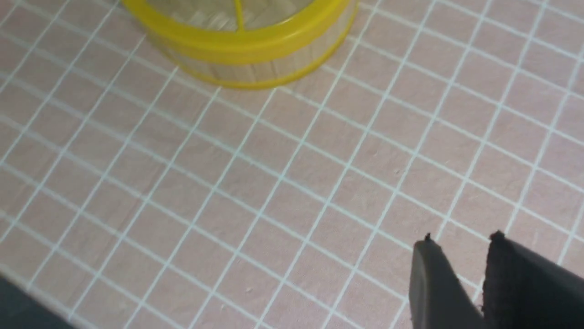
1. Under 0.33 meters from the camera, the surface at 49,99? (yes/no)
No
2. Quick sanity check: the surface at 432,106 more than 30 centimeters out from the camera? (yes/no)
Yes
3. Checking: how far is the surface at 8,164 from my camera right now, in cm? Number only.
41.8
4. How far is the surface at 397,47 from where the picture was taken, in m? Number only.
0.413
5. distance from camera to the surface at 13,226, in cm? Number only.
40.3
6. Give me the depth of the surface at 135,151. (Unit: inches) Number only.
16.1
